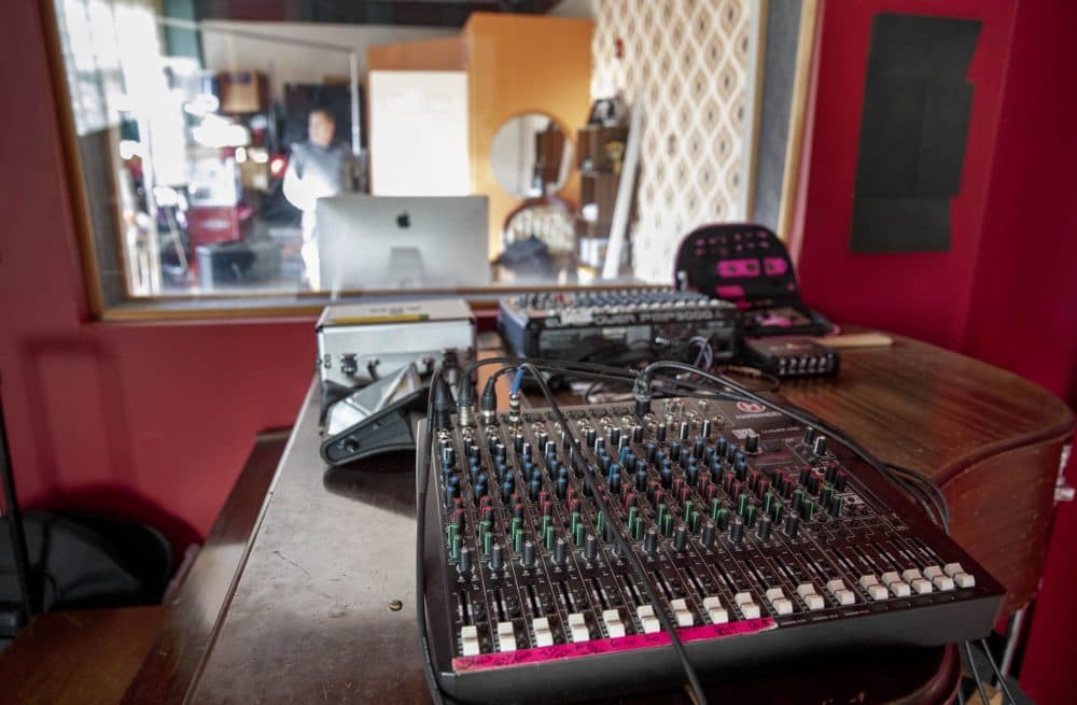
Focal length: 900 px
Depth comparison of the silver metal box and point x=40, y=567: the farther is point x=40, y=567.
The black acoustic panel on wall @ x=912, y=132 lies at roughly 7.6 feet from the camera.
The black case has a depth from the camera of 6.9 feet.
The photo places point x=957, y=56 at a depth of 7.4 feet.
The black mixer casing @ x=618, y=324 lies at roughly 5.9 feet from the camera.
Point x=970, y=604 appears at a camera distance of 3.5 feet.
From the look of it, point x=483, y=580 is 3.5 feet from the camera.
